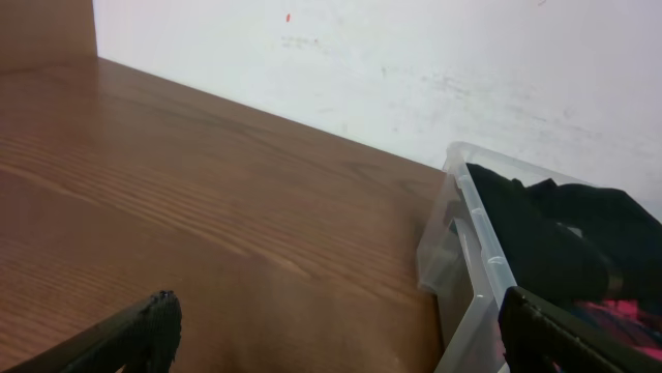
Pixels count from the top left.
the dark garment located at <562, 264> left or right of hand	right
the dark garment located at <562, 264> depth along approach from the gripper tips (centimeters)	10.6
